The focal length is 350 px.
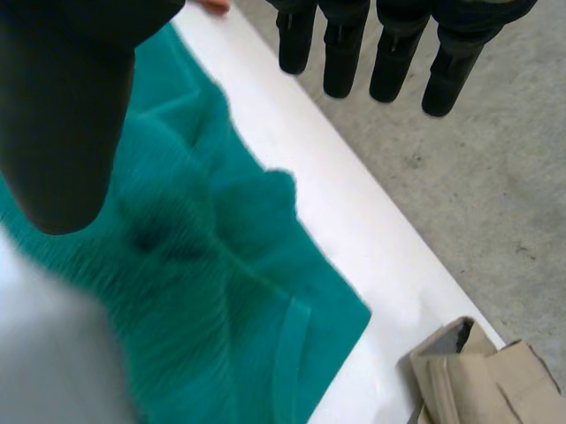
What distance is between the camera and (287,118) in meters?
0.515

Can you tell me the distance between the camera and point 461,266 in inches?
22.02

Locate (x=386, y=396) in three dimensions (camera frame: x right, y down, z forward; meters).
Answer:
(0.082, 0.143, 0.265)

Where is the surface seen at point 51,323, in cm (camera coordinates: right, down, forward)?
(-10.6, 5.4, 16.1)

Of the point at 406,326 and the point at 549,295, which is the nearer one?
the point at 406,326

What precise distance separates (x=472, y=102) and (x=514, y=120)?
0.062 m

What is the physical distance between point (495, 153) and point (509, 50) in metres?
0.143

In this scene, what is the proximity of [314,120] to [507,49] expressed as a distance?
0.958 feet

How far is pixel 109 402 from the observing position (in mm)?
157

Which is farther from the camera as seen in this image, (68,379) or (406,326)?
(406,326)

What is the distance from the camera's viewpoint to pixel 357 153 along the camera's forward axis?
0.625 metres

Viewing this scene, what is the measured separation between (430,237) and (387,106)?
0.231 m

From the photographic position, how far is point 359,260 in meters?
0.385

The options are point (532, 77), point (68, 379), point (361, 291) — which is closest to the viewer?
point (68, 379)

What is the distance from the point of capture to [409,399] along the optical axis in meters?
0.277

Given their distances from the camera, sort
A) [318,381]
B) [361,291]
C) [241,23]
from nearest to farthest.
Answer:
[318,381]
[361,291]
[241,23]

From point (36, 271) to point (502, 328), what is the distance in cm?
61.6

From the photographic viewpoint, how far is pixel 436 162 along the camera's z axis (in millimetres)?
557

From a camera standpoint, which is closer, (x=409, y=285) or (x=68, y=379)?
(x=68, y=379)

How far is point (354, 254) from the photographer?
0.384 meters

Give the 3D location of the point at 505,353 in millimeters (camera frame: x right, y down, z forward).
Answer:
(212, 137, 325)

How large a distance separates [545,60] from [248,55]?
42.8cm

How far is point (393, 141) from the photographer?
1.935ft
